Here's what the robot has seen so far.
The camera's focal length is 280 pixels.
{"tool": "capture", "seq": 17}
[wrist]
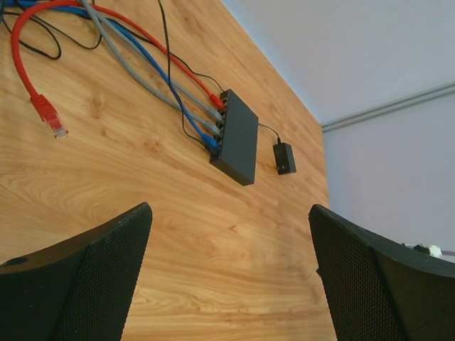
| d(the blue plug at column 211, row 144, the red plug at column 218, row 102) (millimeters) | 89 |
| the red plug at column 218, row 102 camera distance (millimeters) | 496 |
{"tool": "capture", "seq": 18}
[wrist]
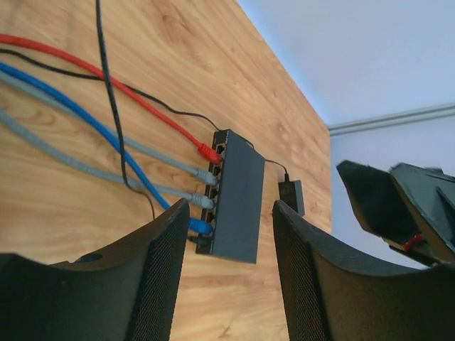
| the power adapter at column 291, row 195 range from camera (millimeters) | 509 |
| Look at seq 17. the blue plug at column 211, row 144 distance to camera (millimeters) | 456 |
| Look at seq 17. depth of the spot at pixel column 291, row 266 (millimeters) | 618 |
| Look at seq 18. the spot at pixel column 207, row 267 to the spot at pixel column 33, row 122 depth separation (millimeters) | 140 |
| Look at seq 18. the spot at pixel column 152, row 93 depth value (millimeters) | 286 |
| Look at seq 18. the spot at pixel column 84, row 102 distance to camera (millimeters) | 225 |
